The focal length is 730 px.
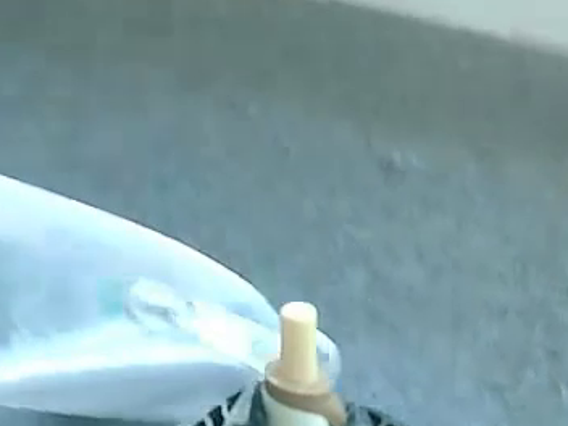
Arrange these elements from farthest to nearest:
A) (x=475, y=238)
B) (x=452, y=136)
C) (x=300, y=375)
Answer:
(x=452, y=136) > (x=475, y=238) > (x=300, y=375)

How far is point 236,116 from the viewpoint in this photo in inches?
17.95

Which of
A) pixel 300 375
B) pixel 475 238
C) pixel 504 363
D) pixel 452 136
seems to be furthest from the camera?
pixel 452 136

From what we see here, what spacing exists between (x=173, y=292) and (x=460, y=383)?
21.0 cm

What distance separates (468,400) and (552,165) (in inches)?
6.29

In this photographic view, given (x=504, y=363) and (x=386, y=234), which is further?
(x=386, y=234)

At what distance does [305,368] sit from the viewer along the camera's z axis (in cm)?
12.1

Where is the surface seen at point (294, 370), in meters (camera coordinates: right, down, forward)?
(0.002, 0.026, 0.120)

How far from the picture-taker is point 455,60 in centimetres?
47.2

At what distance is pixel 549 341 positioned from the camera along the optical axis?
338mm

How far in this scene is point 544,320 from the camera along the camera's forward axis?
34.5 cm

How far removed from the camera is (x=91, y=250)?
160 mm

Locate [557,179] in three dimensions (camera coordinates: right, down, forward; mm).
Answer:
(154, -19, 402)

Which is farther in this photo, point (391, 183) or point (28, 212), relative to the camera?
point (391, 183)

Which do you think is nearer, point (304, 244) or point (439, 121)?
point (304, 244)

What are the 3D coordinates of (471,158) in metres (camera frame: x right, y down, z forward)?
(0.109, -0.032, 0.418)

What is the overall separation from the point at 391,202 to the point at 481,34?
158mm

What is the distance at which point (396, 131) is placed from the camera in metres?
0.437

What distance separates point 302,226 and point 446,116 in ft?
0.391

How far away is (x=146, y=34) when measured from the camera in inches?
20.15

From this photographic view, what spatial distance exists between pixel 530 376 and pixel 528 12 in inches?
9.83

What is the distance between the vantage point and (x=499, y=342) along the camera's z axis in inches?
13.37

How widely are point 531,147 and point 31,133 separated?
0.979ft
